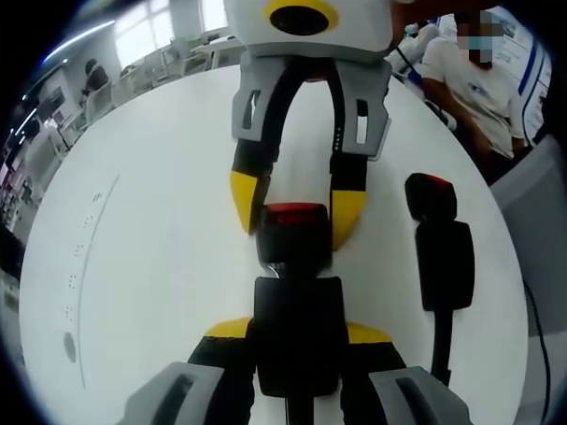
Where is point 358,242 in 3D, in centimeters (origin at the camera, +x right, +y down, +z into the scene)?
(6.0, 2.4, 15.0)

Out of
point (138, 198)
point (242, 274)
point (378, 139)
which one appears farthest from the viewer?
point (138, 198)

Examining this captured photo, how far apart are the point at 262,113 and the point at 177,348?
0.178 meters

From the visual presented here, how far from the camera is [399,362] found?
0.053m

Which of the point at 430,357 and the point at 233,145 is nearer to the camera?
the point at 430,357

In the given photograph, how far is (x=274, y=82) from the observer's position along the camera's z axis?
10.4cm

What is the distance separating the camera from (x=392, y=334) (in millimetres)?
107

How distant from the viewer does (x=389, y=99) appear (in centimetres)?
30.7

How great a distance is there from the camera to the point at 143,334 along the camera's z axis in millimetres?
111

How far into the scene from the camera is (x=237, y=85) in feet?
1.130

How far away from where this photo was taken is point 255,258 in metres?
0.147

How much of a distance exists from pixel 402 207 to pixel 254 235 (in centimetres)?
14.0

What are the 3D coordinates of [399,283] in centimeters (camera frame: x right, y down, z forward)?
(9.1, 5.4, 12.8)

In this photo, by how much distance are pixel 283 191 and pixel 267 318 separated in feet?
0.384

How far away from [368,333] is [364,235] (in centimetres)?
8.9

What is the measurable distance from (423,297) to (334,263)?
0.080m

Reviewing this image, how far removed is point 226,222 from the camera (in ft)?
0.543

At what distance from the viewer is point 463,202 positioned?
0.556 ft

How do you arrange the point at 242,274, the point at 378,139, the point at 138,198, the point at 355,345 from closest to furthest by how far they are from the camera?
the point at 355,345 → the point at 378,139 → the point at 242,274 → the point at 138,198

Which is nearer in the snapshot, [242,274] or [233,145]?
[242,274]

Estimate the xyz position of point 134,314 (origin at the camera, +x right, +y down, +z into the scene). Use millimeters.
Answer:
(-134, 85, 120)

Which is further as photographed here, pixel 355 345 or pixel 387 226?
pixel 387 226

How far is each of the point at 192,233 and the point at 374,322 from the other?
164mm
